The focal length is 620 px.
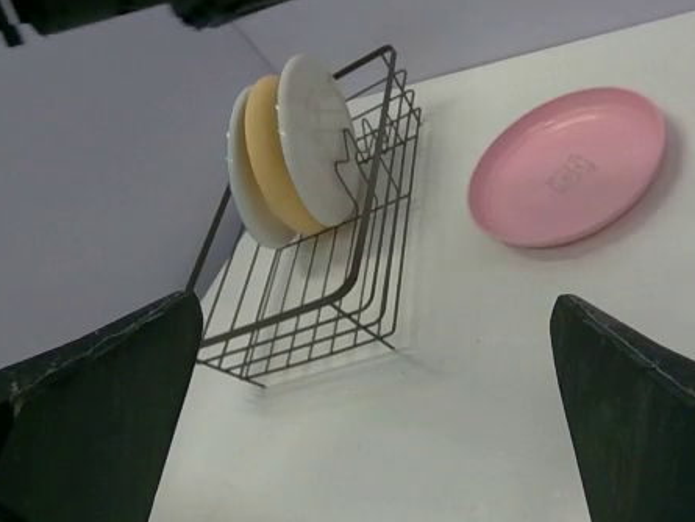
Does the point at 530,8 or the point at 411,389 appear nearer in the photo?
the point at 411,389

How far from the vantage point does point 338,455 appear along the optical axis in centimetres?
56.4

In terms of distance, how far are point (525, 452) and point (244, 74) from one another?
0.783m

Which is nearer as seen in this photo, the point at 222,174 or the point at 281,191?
the point at 281,191

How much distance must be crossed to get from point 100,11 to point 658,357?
1.358 feet

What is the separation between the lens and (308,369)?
0.662 meters

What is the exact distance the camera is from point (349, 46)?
91.4 centimetres

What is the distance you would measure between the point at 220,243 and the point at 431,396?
53.6cm

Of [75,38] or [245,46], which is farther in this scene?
[245,46]

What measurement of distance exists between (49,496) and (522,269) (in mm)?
504

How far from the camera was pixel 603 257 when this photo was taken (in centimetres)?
50.3

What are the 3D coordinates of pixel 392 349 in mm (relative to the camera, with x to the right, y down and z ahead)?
(45, 85, 600)

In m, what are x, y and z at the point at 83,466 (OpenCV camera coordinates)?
(-0.041, 0.032, 0.101)

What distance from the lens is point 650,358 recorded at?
97 mm

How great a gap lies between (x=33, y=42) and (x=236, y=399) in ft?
1.731

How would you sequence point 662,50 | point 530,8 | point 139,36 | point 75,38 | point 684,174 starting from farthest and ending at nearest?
point 139,36 → point 75,38 → point 530,8 → point 662,50 → point 684,174

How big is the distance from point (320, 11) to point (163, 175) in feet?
1.096

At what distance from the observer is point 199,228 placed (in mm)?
962

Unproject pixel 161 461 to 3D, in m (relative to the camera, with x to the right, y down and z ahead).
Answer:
(-0.038, 0.042, 0.133)

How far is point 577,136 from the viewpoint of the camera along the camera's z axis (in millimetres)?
603

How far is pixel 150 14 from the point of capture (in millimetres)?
908

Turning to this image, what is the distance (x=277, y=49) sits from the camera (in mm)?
1002

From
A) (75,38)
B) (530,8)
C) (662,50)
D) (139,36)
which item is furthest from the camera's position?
(139,36)
